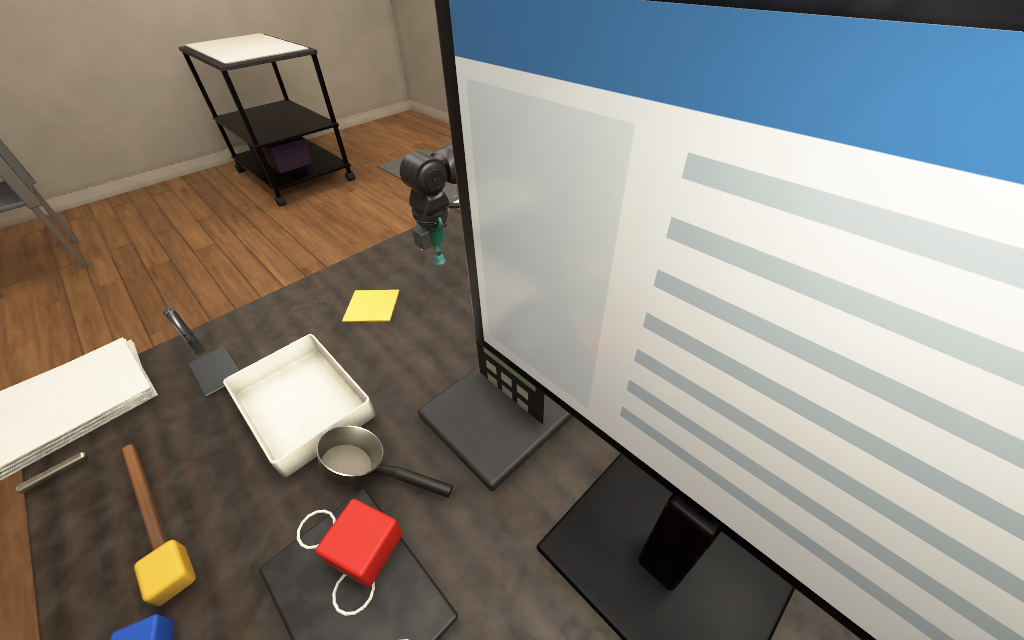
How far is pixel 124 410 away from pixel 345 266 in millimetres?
584

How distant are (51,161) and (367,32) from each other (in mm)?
2684

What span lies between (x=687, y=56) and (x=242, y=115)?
3213 mm

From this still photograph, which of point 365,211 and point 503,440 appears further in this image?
point 365,211

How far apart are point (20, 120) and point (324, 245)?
7.353 feet

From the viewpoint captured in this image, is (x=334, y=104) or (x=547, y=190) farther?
(x=334, y=104)

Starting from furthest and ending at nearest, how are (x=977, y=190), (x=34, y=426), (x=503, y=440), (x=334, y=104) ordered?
(x=334, y=104), (x=34, y=426), (x=503, y=440), (x=977, y=190)

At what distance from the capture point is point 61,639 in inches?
23.12

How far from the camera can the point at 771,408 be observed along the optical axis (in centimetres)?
32.9

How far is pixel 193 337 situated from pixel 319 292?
325 mm

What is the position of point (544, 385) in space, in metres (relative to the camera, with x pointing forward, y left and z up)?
(0.579, -0.045, -0.090)

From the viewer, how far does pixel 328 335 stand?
1015 mm

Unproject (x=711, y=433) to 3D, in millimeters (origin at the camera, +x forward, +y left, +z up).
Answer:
(390, -185, -105)

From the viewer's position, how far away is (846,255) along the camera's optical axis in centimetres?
24.1

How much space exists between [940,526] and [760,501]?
12.6 cm

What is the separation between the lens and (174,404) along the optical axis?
87.7 cm

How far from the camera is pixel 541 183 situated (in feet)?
1.28

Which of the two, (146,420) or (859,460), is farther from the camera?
(146,420)

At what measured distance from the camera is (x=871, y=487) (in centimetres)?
30.1

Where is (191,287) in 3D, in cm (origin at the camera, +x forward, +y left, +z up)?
(240.2, 182.8, 18.5)

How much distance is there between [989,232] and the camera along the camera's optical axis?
0.638ft

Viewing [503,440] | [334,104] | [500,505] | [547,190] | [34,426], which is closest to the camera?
[547,190]

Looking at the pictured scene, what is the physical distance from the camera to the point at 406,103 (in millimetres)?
4589
